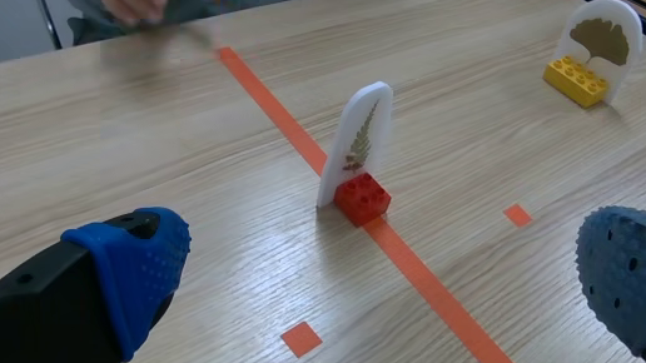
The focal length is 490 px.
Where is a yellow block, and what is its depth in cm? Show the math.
Location: (567, 74)
Opposite edges: (549, 62), (602, 99)
Span in pixels = √((602 - 549)² + (99 - 62)²) = 65 px
Real span ≈ 6.7 cm
Distance = focal length × real span / span in pixels = 490 × 6.7 / 65 = 50.5 cm
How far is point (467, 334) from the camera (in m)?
0.337
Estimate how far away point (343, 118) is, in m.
0.321
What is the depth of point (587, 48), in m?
0.516
